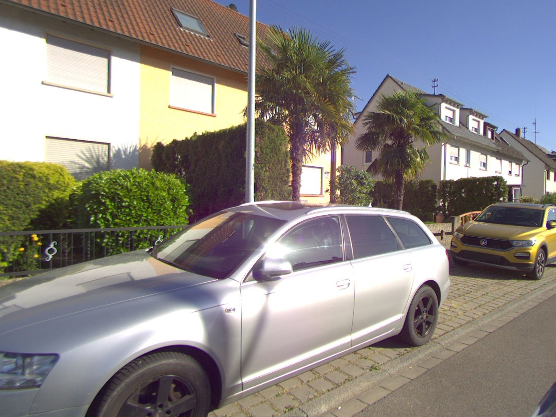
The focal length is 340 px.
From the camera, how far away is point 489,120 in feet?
99.5

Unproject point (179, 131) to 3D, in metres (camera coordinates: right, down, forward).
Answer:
(-3.36, -2.50, 11.89)

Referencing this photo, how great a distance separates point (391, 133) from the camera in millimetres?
12462

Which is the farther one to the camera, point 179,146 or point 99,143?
point 99,143

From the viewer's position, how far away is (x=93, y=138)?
34.0 feet

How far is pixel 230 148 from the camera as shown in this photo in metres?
6.83

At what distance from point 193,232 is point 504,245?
6.56 metres

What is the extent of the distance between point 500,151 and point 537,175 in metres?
16.5

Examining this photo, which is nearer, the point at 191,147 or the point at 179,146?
the point at 191,147

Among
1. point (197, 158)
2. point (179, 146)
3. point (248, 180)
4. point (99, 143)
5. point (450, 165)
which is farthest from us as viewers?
point (450, 165)

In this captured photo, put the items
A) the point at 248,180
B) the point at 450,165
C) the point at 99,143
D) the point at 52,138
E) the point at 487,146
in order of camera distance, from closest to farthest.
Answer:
the point at 248,180 → the point at 52,138 → the point at 99,143 → the point at 450,165 → the point at 487,146

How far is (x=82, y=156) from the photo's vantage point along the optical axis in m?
10.3

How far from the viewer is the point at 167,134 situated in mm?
11652

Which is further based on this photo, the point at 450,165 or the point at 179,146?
the point at 450,165

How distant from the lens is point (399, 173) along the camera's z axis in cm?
1243

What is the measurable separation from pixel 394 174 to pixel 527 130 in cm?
5292

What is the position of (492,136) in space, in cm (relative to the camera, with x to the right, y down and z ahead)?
(1995, -644, 3105)

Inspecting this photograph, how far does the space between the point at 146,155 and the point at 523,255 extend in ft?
34.6

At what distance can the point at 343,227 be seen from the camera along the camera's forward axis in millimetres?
3101

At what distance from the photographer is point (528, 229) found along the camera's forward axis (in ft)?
22.9

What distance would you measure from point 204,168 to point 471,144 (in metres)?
25.1

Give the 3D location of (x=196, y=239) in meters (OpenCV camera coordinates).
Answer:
(-0.70, 0.26, 3.02)

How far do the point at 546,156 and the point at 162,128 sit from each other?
4852 cm
